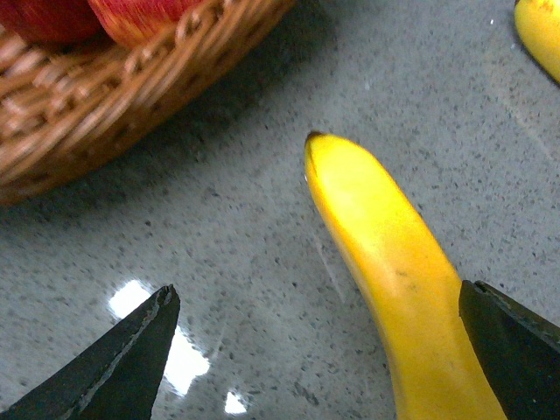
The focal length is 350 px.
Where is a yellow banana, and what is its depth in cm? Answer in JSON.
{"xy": [409, 283], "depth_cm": 12.4}
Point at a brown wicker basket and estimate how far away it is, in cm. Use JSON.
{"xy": [79, 104], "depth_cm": 10.8}
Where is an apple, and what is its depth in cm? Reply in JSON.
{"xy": [39, 21], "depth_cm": 15.8}
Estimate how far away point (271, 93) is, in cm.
19.5
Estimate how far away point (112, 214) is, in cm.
17.0
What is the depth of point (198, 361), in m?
0.146
